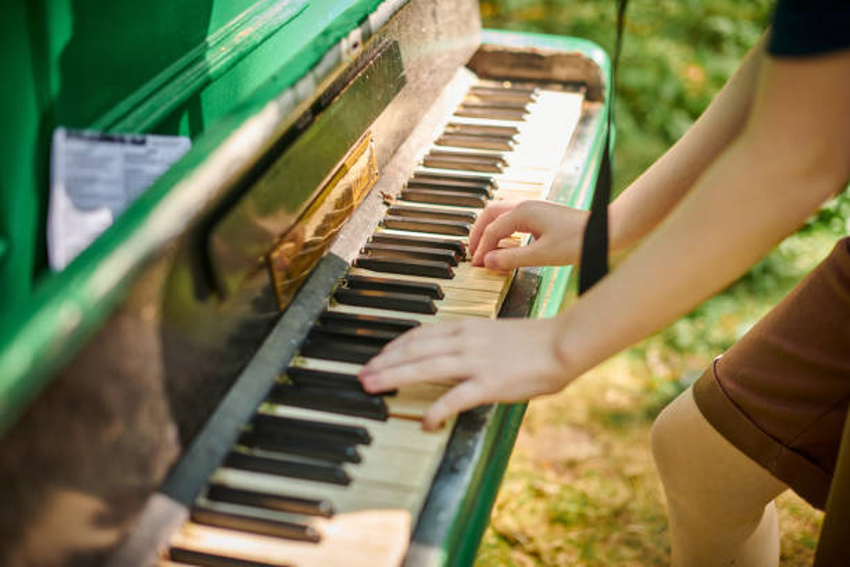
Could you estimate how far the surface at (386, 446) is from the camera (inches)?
34.8 inches
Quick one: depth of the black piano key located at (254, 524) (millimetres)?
826 millimetres
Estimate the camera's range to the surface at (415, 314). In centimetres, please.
102.7 centimetres
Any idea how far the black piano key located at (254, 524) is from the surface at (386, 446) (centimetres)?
11.2 centimetres
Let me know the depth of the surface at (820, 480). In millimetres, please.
1015 millimetres
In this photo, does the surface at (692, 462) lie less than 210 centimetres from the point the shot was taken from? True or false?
true
